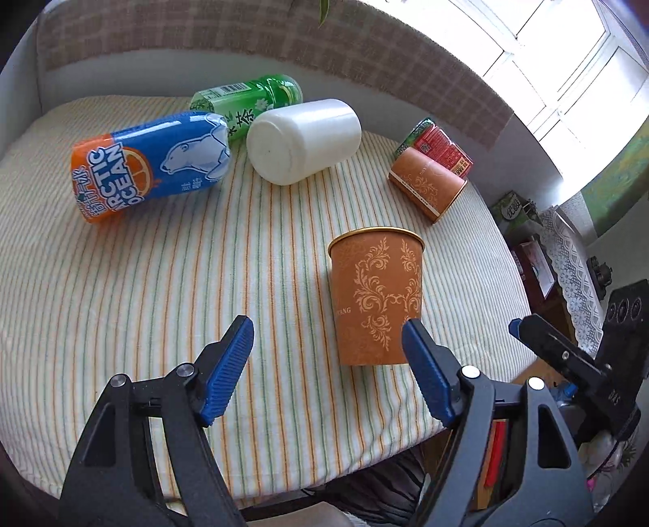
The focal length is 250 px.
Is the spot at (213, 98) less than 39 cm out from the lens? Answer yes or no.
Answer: yes
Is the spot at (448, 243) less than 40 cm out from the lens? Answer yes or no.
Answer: yes
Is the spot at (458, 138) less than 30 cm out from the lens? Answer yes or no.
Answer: no
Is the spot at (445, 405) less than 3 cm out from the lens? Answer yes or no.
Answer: no
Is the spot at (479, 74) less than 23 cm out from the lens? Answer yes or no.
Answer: no
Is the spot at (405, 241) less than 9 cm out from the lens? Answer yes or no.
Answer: no
